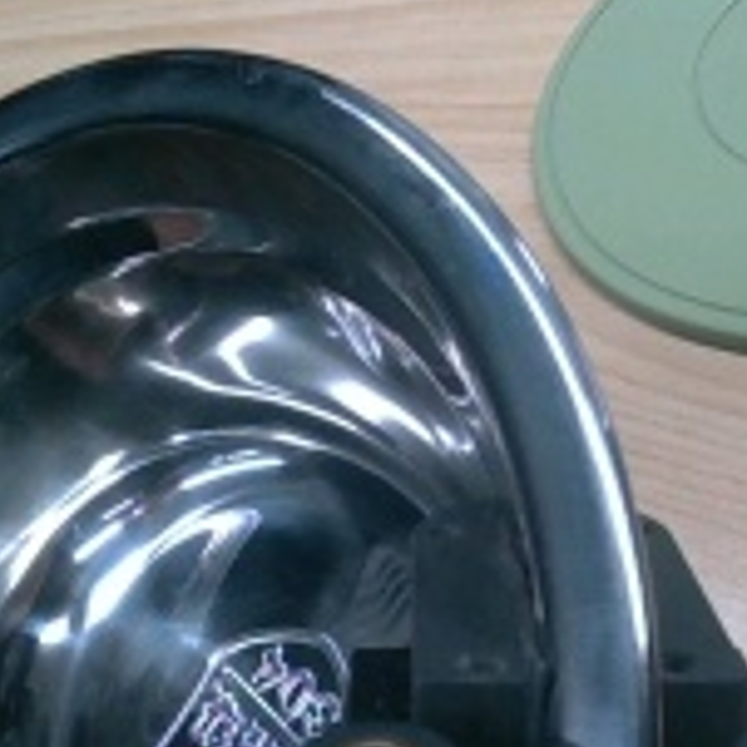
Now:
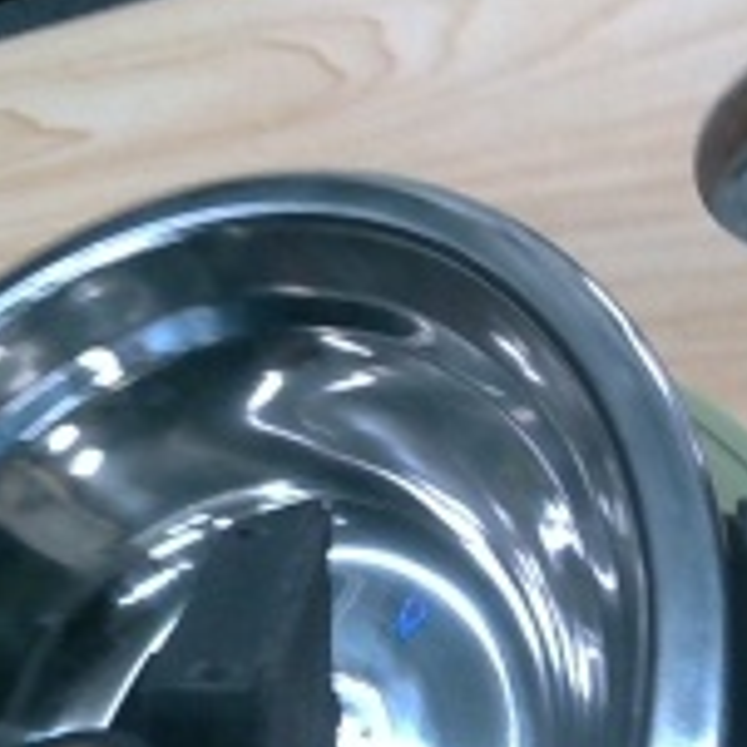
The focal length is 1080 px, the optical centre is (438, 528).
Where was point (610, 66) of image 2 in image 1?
out of view
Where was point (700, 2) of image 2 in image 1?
out of view
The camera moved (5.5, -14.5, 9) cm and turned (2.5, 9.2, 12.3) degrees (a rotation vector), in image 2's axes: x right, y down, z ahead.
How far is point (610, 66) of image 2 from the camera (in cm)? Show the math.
Same point in image 1: out of view, so can't triangulate
Depth by eye ≈ 19.9 cm
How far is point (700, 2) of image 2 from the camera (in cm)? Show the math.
Same point in image 1: out of view, so can't triangulate
Depth by eye ≈ 19.8 cm
